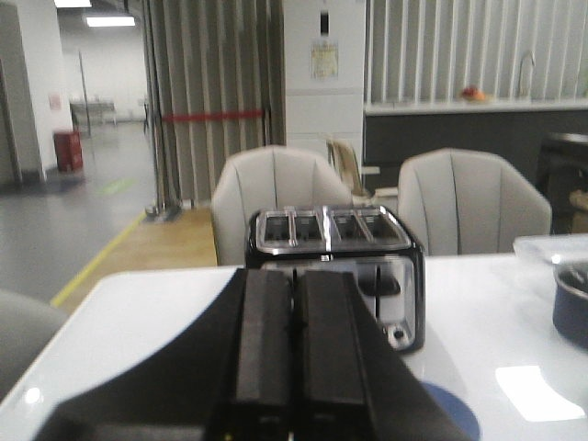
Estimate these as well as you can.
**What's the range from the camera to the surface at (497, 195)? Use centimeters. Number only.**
155.9

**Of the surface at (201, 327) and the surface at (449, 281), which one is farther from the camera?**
surface at (449, 281)

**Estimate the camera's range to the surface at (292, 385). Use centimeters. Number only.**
8.1

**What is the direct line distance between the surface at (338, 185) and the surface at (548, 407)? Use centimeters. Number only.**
114.3

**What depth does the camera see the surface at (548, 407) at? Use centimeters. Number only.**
57.1

